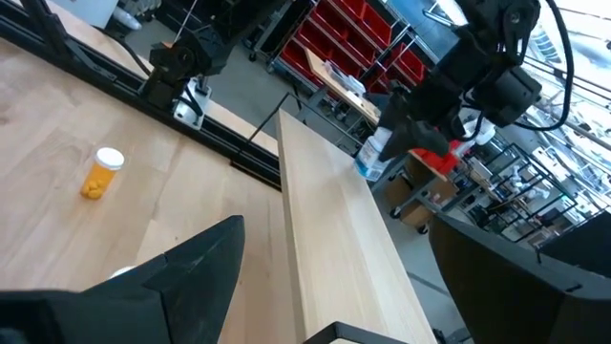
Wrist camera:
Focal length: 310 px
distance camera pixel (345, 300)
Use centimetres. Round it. Roughly 28 cm
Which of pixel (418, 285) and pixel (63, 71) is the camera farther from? Pixel (418, 285)
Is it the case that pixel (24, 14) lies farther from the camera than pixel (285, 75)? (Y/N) N
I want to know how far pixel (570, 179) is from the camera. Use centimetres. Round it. Roughly 415 cm
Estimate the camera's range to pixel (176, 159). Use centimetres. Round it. Roughly 49 cm
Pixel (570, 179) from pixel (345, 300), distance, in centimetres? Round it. Roughly 526 cm
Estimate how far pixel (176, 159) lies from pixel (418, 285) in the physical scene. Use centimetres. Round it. Roughly 281 cm
